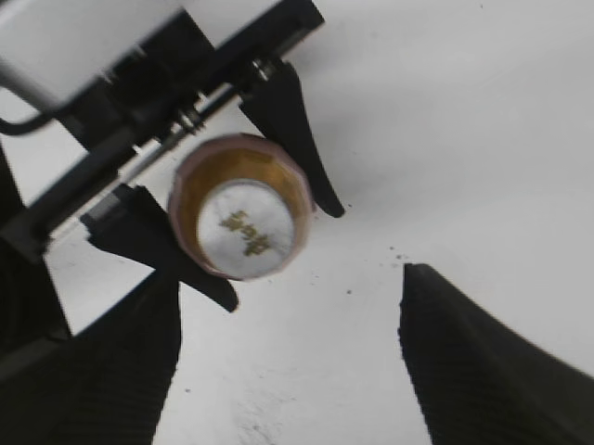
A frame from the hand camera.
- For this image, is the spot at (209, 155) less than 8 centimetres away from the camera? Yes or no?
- No.
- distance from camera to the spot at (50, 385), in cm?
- 7 centimetres.
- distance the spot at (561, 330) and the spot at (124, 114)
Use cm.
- 40 centimetres.
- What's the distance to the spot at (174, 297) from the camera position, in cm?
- 11 centimetres.
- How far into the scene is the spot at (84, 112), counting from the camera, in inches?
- 6 inches.
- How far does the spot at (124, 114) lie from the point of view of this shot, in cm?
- 15 centimetres.
